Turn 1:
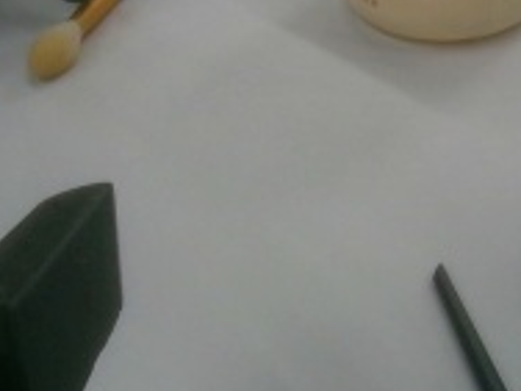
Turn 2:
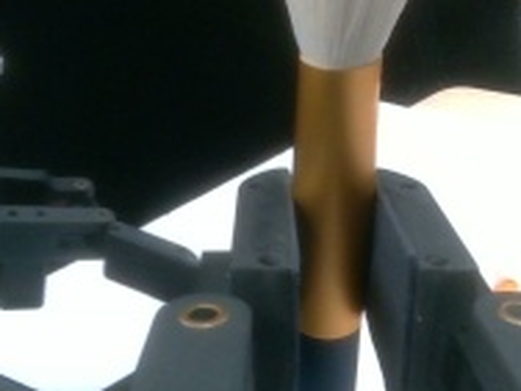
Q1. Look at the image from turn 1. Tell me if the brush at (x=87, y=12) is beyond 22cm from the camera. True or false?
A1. true

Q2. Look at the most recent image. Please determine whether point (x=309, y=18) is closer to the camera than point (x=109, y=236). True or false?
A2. true

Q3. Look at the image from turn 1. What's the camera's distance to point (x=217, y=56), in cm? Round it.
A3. 30

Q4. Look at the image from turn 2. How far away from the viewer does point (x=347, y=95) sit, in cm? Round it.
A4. 8

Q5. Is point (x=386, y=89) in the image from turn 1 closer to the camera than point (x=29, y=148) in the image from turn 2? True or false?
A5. true

